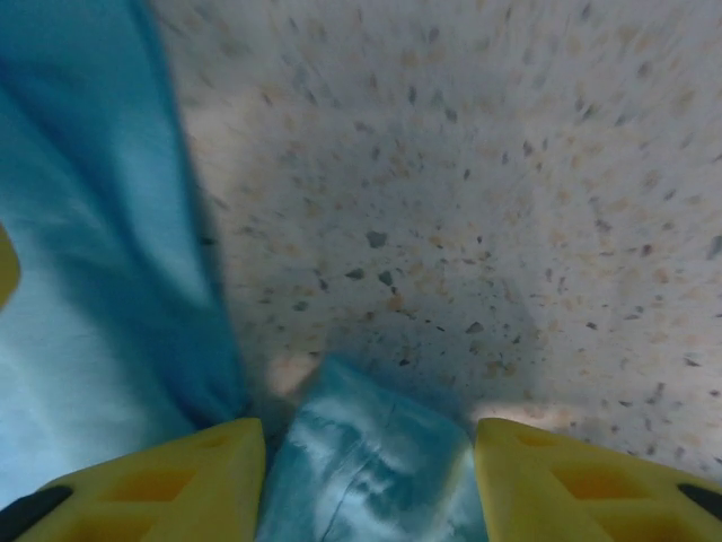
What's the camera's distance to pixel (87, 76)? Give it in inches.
3.7 in.
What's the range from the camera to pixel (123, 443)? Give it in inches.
4.2 in.
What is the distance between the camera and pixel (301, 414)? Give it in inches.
3.8 in.
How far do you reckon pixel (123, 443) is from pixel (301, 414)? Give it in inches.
1.9 in.
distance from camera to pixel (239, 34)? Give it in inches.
3.5 in.
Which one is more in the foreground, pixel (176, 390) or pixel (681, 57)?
Pixel (681, 57).
